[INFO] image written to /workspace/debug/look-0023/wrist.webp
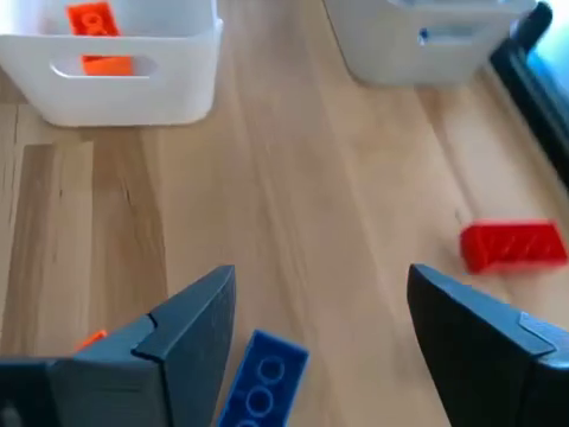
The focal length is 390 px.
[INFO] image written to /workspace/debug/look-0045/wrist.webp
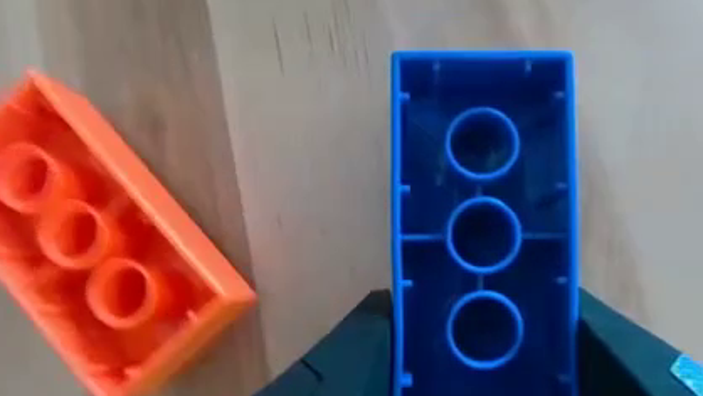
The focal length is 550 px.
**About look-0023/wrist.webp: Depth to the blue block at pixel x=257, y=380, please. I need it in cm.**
Maybe 19.8 cm.

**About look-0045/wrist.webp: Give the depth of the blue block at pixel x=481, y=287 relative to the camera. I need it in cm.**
Roughly 9.0 cm.

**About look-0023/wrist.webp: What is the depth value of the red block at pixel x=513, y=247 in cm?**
Looks like 25.4 cm.

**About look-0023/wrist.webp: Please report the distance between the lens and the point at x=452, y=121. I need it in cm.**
Roughly 33.5 cm.

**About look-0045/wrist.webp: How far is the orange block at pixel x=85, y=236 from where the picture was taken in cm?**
Approximately 12.0 cm.

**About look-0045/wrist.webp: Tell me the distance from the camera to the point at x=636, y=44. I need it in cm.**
The camera is 12.9 cm from the point at x=636, y=44.

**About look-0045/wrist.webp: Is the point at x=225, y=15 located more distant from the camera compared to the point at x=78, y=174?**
yes

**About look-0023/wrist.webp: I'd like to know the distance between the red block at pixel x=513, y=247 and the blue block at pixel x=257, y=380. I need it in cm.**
I get 18.7 cm.

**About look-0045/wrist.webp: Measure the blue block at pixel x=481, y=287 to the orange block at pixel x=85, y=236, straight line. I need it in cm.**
Best guess: 8.3 cm.

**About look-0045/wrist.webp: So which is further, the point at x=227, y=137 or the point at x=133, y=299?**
That's the point at x=227, y=137.

